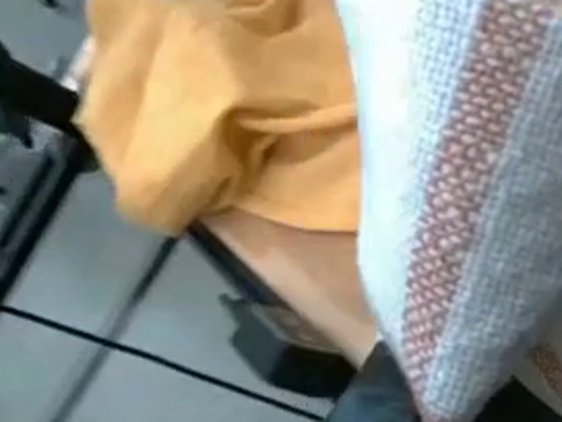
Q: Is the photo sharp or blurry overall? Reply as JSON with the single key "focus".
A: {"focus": "blurry"}
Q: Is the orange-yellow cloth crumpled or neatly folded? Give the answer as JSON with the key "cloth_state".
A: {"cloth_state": "crumpled"}
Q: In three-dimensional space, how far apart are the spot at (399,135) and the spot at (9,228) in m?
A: That's roughly 0.708 m.
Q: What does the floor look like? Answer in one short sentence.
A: The floor is grey with dark straight lines running across it.
